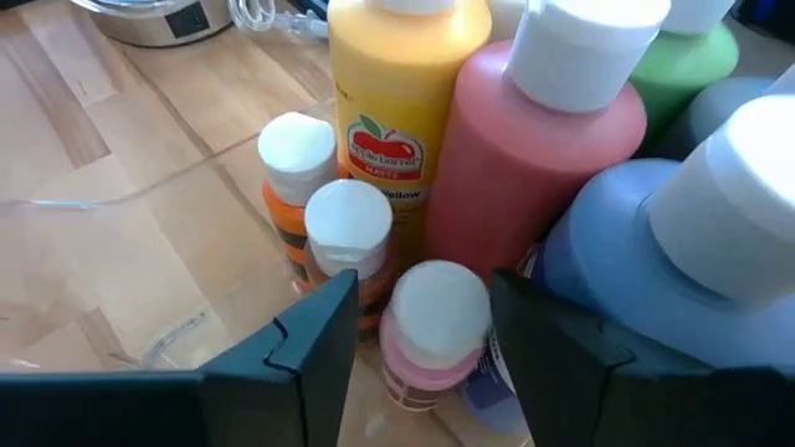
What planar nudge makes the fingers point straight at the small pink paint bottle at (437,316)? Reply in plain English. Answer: The lateral and vertical move bringing the gripper in line with the small pink paint bottle at (437,316) is 0.1 centimetres to the right and 0.7 centimetres down.
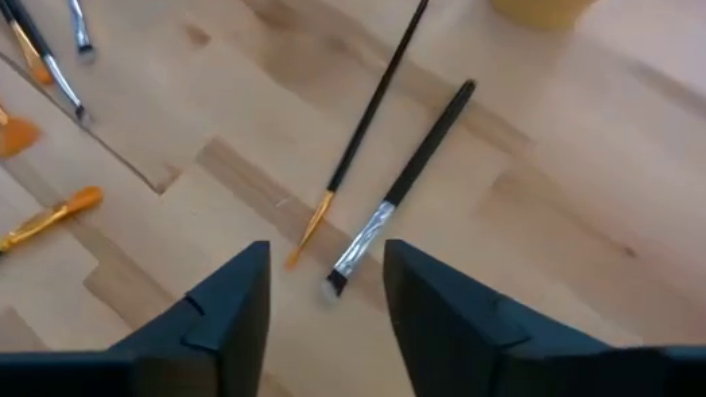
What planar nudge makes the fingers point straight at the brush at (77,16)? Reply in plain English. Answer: The lateral and vertical move bringing the gripper in line with the brush at (77,16) is 14.2 centimetres to the left and 5.9 centimetres up.
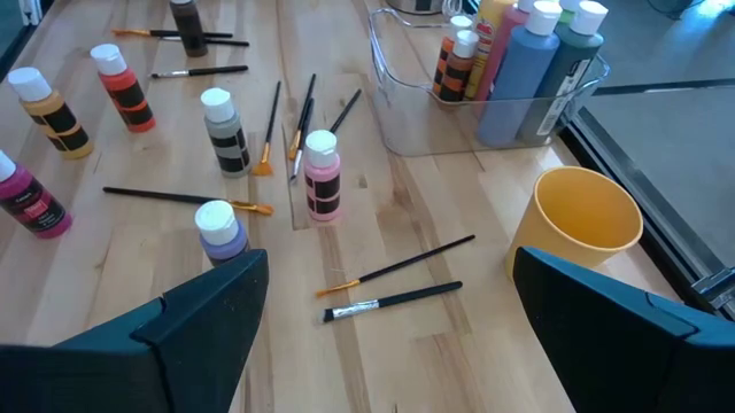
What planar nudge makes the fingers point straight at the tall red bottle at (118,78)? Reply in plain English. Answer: The lateral and vertical move bringing the gripper in line with the tall red bottle at (118,78) is 27.7 centimetres to the left and 4.2 centimetres up.
